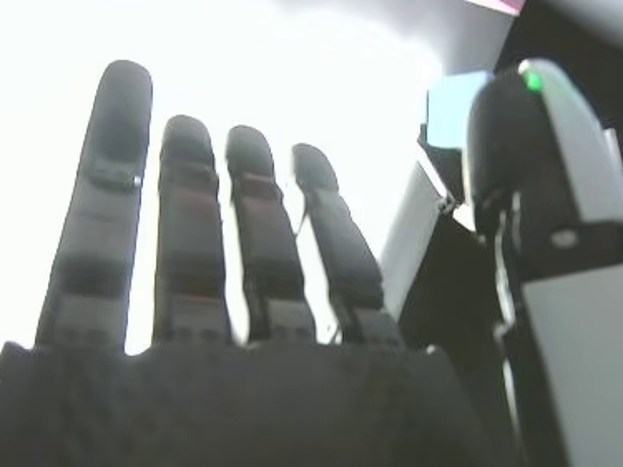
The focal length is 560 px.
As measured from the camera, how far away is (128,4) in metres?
0.508

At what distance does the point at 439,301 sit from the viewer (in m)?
0.988

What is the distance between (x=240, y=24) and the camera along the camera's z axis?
0.557 m

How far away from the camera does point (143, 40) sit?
1.718 ft

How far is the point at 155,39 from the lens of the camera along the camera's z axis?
52.8cm

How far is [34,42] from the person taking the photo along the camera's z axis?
491 millimetres
